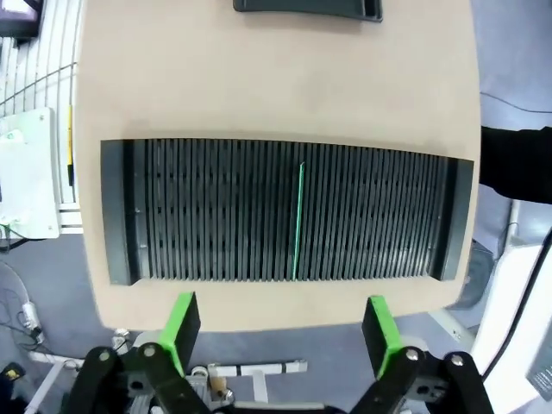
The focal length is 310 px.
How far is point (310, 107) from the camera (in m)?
0.373
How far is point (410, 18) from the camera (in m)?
0.356
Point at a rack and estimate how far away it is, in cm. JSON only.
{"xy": [216, 211], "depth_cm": 36.5}
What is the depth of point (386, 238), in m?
0.398
